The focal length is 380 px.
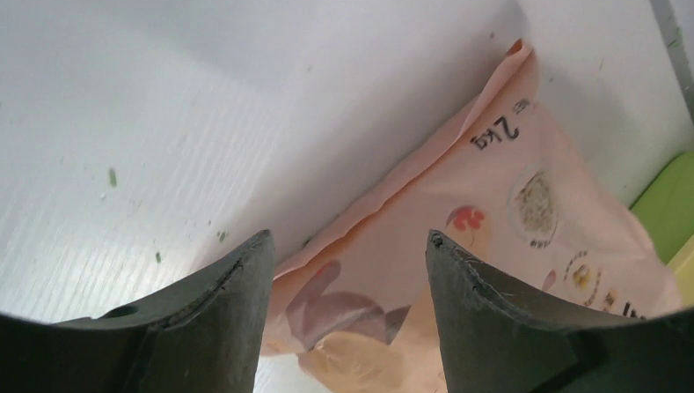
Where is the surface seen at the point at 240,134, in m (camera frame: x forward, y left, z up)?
(0.182, 0.051, 0.030)

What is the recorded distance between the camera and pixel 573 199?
240mm

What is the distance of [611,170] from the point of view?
0.390 meters

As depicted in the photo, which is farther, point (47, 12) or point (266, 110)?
point (266, 110)

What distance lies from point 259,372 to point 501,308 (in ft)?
0.793

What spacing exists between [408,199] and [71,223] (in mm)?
158

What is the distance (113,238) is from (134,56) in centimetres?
8.4

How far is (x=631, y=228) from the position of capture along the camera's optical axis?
0.264 metres

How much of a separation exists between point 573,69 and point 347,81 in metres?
0.194

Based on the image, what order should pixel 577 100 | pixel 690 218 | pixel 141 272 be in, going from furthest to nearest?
pixel 690 218, pixel 577 100, pixel 141 272

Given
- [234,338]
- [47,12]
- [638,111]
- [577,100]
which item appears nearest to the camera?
[234,338]

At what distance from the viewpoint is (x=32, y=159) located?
5.81 inches

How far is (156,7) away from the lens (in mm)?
143

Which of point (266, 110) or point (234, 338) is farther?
point (266, 110)

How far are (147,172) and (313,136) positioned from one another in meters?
0.081

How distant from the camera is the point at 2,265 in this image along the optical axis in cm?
16.1

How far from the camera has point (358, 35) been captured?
186 millimetres

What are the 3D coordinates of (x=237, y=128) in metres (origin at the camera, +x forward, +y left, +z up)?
(0.180, 0.052, 0.032)

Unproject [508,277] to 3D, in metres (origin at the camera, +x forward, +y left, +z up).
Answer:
(0.095, -0.041, -0.020)

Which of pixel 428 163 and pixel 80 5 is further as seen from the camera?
pixel 428 163

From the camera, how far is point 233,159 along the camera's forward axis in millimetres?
186

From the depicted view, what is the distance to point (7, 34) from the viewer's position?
128 millimetres

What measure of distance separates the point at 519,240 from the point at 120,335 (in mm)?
217
